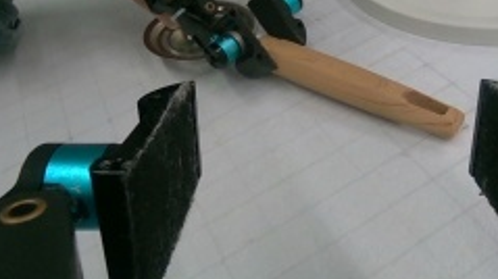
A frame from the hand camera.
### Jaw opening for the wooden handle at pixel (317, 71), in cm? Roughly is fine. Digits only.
2

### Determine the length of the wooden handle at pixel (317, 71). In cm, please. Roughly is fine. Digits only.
11

